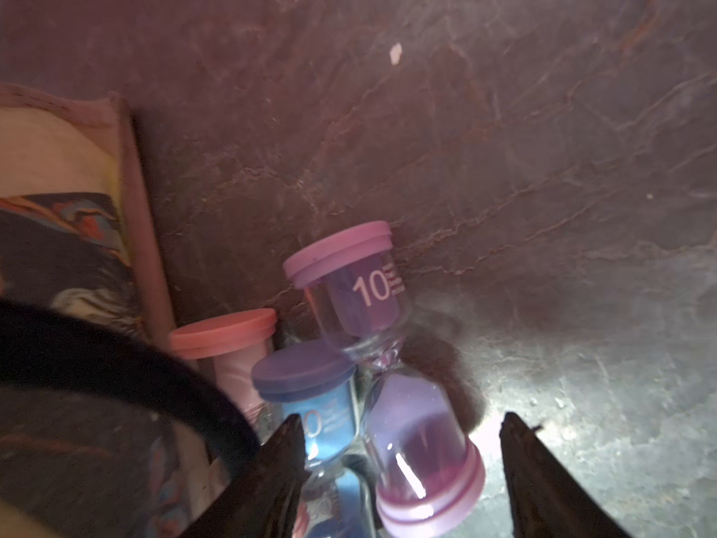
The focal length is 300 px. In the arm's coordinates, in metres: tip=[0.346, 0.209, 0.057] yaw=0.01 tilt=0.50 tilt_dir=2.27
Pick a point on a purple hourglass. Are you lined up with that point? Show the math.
Purple hourglass: pixel (359, 298)
Where the gripper would land: (422, 394)
Error right in the image ≈ -0.020 m
Error up in the image ≈ 0.039 m
Image right, in the arm's axes = (cos(yaw), sin(yaw)) = (cos(0.01), sin(0.01)) = (1.000, 0.010)
Image up, in the arm's axes = (-sin(yaw), cos(yaw)) = (-0.010, 1.000)
Move = error right · image right + error up · image up = -0.020 · (1.000, 0.010) + 0.039 · (-0.010, 1.000) = (-0.020, 0.039) m
Target = tip + move = (0.346, 0.209) + (-0.020, 0.039) = (0.326, 0.248) m
Distance to move = √((-0.020)² + 0.039²) = 0.044 m
Lined up (within 0.02 m)? 0.044 ≥ 0.02, so no
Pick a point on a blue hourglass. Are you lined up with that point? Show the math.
Blue hourglass: pixel (318, 396)
Where the gripper would land: (422, 394)
Error right in the image ≈ -0.037 m
Error up in the image ≈ 0.001 m
Image right, in the arm's axes = (cos(yaw), sin(yaw)) = (cos(0.01), sin(0.01)) = (1.000, 0.010)
Image up, in the arm's axes = (-sin(yaw), cos(yaw)) = (-0.010, 1.000)
Move = error right · image right + error up · image up = -0.037 · (1.000, 0.010) + 0.001 · (-0.010, 1.000) = (-0.037, 0.001) m
Target = tip + move = (0.346, 0.209) + (-0.037, 0.001) = (0.309, 0.210) m
Distance to move = √((-0.037)² + 0.001²) = 0.037 m
Lined up (within 0.02 m)? 0.037 ≥ 0.02, so no
